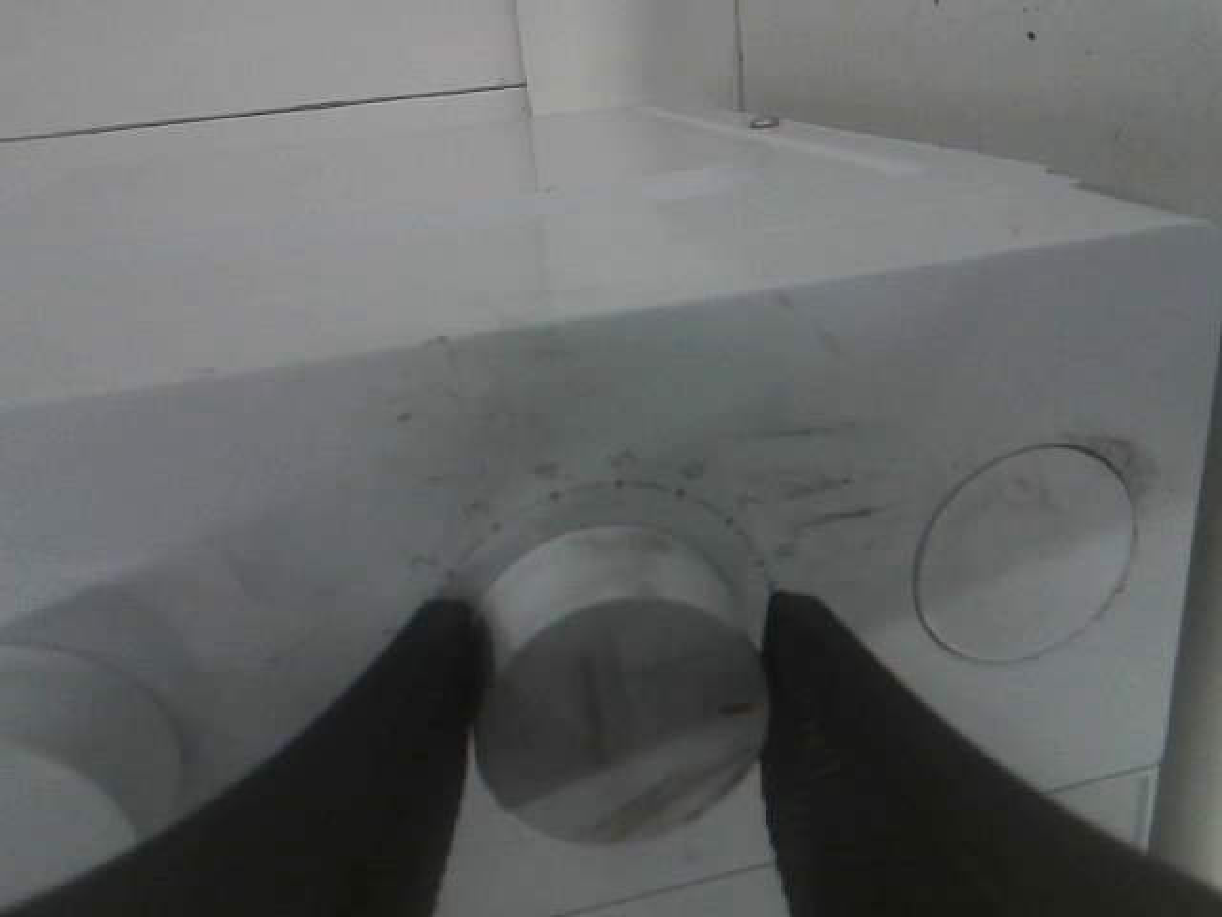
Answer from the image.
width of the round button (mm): 36
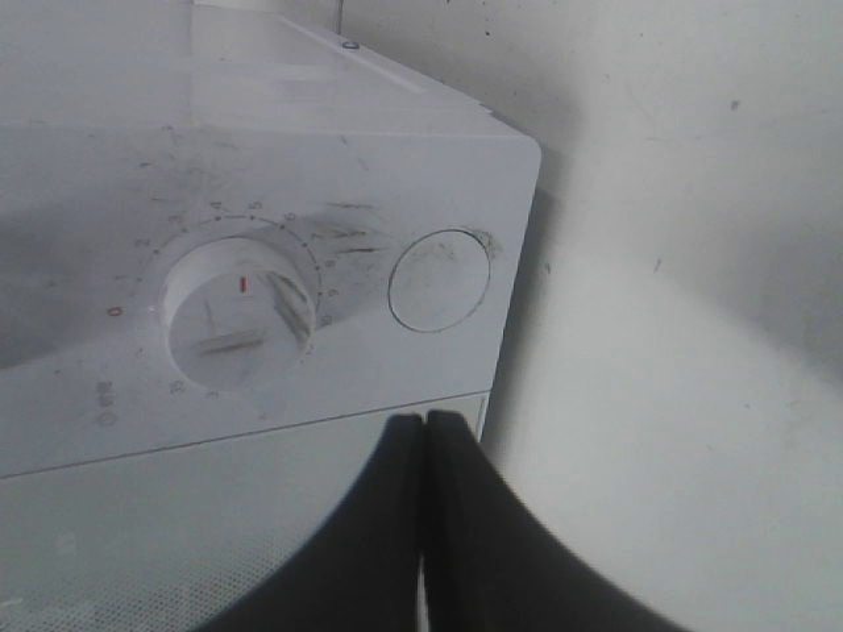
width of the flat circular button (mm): 35
